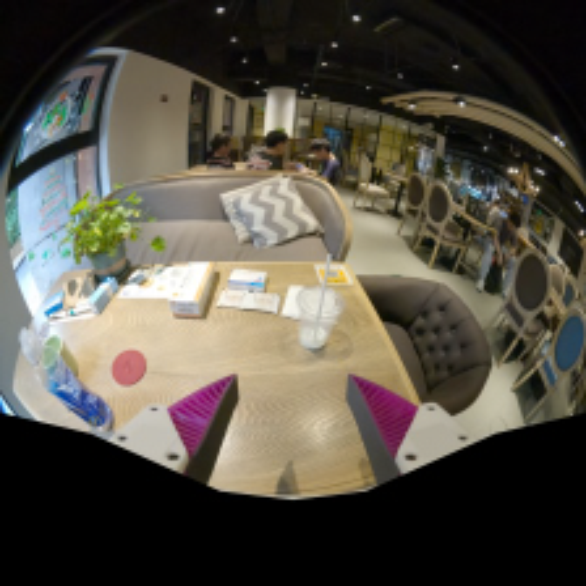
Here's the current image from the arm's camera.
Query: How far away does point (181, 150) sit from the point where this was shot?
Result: 259.4 centimetres
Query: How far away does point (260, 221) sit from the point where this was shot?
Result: 122.1 centimetres
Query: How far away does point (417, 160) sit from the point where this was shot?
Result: 502.2 centimetres
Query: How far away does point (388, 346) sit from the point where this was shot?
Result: 48.3 centimetres
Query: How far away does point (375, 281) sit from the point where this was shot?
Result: 89.0 centimetres
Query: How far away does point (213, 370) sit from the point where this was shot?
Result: 39.4 centimetres
